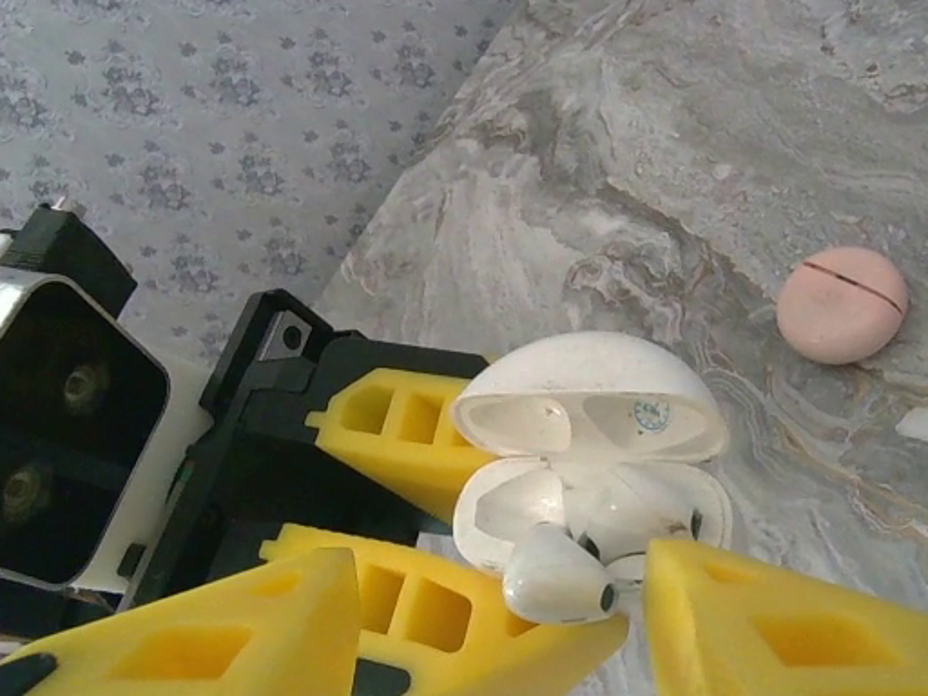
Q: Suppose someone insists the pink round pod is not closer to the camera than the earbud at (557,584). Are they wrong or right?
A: right
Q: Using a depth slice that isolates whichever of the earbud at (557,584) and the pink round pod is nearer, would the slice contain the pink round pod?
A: no
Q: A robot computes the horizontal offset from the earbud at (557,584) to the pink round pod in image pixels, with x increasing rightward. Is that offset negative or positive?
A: positive
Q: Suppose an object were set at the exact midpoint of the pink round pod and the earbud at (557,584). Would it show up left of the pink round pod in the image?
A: yes
